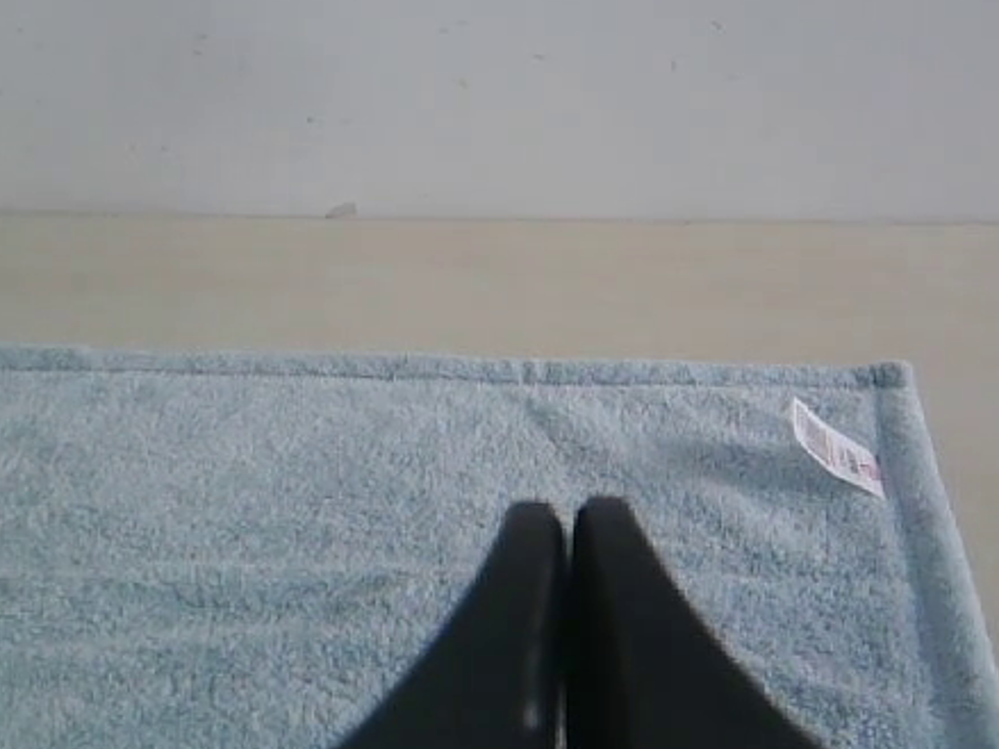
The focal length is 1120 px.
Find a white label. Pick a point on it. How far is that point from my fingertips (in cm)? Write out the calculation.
Where the fingertips would meet: at (571, 578), depth ≈ 12.0 cm
White label: at (836, 451), depth ≈ 47.4 cm
Ahead = object depth - fingertip depth = 47.4 - 12.0 = 35.4 cm
Right of the fingertips ≈ 11.0 cm
Down from the fingertips ≈ 4.1 cm
Distance = √(ahead² + right² + down²) = √(35.4² + 11.0² + 4.1²) = 37.3 cm
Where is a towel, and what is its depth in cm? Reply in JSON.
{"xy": [149, 577], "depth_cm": 42.2}
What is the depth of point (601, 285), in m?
0.619
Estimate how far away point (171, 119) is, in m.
0.697
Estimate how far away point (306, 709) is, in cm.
37.2
